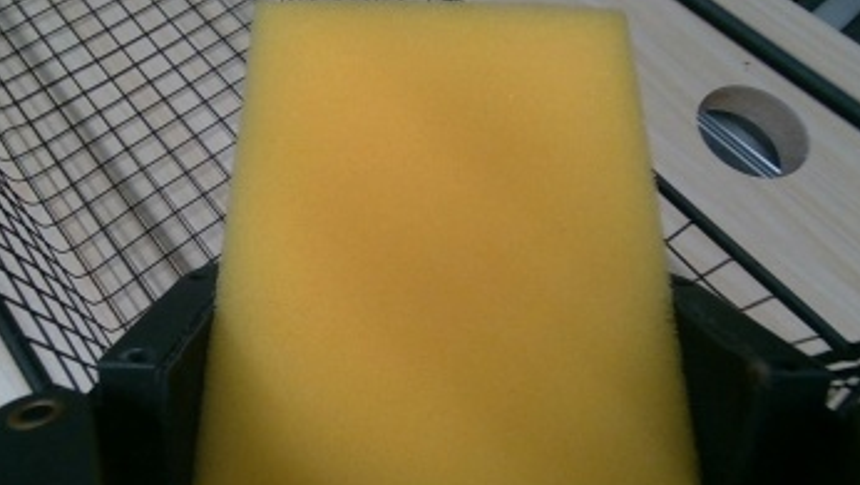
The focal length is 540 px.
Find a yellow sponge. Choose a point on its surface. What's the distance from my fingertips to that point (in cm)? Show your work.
Where the fingertips would meet: at (419, 284), depth ≈ 11.2 cm
Yellow sponge: at (441, 282), depth ≈ 7.6 cm
Ahead = object depth - fingertip depth = 7.6 - 11.2 = -3.6 cm
Right of the fingertips ≈ 0.0 cm
Down from the fingertips ≈ -0.2 cm
Distance = √(ahead² + right² + down²) = √((-3.6)² + 0.0² + (-0.2)²) = 3.6 cm
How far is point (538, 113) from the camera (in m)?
0.084
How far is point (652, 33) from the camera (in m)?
0.271
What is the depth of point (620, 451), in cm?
7.0
